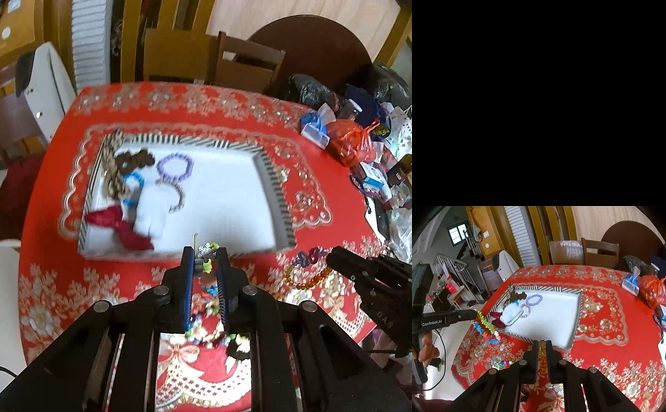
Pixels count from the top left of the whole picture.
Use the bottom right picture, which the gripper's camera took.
Operator: Range to the red tablecloth at 610,332, in inches? No need to be exact.
Robot: About 9 in
Operator: The white cloth at 512,315 is how far from the camera, in inches? No need to be exact.
Robot: About 13 in
Operator: Give me the range from the camera to the red cloth at 497,320. [inches] No need to be exact.
Robot: About 13 in
Operator: depth of the point at 508,311
[inches] No need to be exact.
Robot: About 13 in
Operator: Between the point at 503,368 and the point at 522,292, which is nearer the lens?
Robot: The point at 503,368
Operator: Relative to the camera, is the point at 598,306 nearer than the point at 590,335? Answer yes or no.
Robot: No
Operator: Which one is farther, camera-wise: the point at 572,320 or the point at 471,263?
Robot: The point at 471,263
